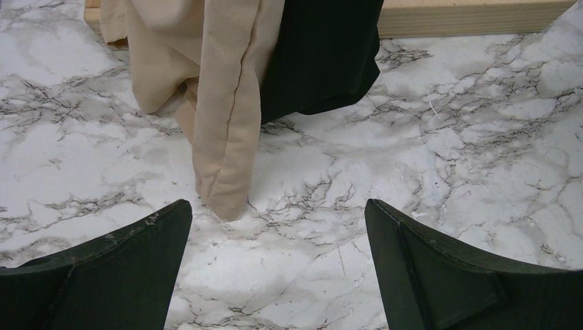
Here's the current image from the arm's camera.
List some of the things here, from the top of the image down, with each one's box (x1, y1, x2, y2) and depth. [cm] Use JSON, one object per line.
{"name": "beige cloth", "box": [101, 0, 284, 219], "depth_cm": 15.5}
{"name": "black cloth", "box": [261, 0, 384, 124], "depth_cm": 23.6}

